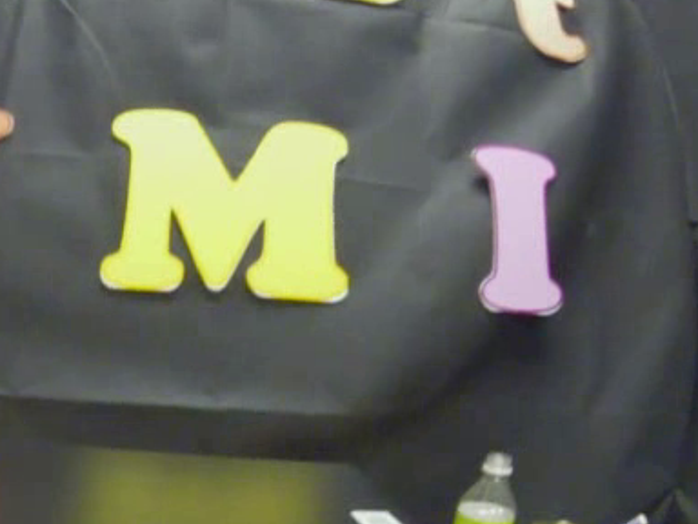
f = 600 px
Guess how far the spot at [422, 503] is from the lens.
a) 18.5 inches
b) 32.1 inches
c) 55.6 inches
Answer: b
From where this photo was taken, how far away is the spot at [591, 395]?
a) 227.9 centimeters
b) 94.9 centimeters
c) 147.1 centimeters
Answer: b
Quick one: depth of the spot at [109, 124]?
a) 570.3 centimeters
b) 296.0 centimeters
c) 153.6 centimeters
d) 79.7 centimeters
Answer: d
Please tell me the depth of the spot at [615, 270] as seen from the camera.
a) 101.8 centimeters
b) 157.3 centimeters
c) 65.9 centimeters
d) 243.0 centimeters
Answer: a
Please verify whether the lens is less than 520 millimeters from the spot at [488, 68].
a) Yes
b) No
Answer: b
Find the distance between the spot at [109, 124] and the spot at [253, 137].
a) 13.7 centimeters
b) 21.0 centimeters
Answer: b
